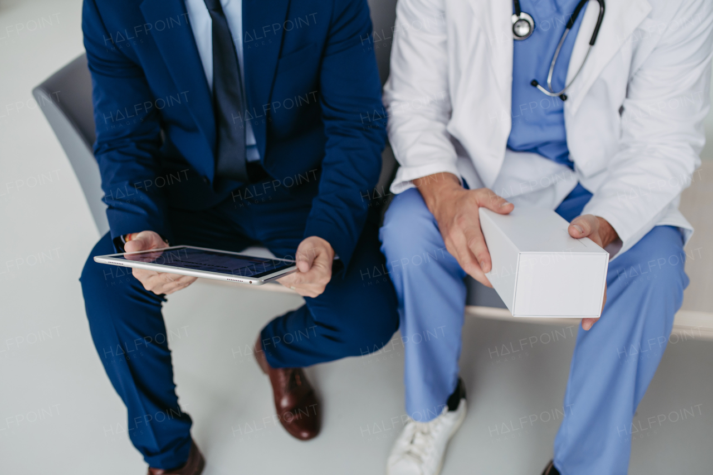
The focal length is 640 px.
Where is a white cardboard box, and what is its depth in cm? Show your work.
Position in the image: (543, 264)
Opposite edges: (479, 213), (600, 307)
Size in pixels = √((600 - 479)² + (307 - 213)²) = 153 px
Actual size ≈ 23.4 cm
Distance from the camera = focal length · actual size / size in pixels = 640 · 23.4 / 153 = 97.9 cm
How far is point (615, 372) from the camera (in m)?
1.161
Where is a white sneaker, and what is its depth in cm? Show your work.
Position in the image: (425, 444)
Opposite edges: (387, 474), (465, 405)
Size in pixels = √((465 - 387)² + (474 - 405)²) = 104 px
Actual size ≈ 22.3 cm
Distance from the camera = focal length · actual size / size in pixels = 640 · 22.3 / 104 = 137.2 cm
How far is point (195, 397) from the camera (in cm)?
156.7
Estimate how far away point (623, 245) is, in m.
1.180
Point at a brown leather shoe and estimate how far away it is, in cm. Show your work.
Position in the image: (292, 398)
Opposite edges: (257, 337), (315, 436)
Size in pixels = √((315 - 257)² + (436 - 337)²) = 115 px
Actual size ≈ 26.5 cm
Distance from the camera = focal length · actual size / size in pixels = 640 · 26.5 / 115 = 147.5 cm
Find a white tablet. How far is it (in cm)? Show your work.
Position in the image: (204, 263)
Opposite edges: (96, 256), (294, 270)
Size in pixels = √((294 - 96)² + (270 - 256)²) = 198 px
Actual size ≈ 33.3 cm
Distance from the camera = focal length · actual size / size in pixels = 640 · 33.3 / 198 = 107.6 cm
